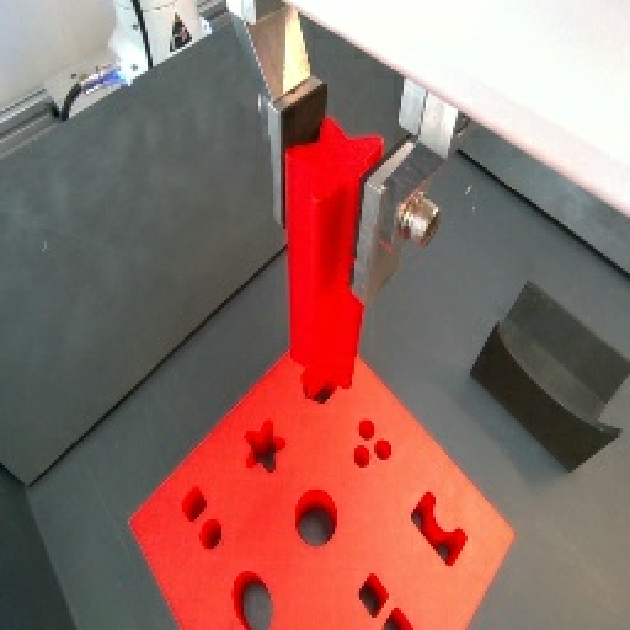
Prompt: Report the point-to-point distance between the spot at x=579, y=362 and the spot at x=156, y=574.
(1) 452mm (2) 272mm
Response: (1)

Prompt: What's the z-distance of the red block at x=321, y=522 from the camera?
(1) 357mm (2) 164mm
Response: (1)

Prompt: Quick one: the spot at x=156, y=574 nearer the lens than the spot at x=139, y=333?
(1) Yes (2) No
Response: (1)

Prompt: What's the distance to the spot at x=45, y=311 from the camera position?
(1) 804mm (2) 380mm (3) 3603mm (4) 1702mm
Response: (2)

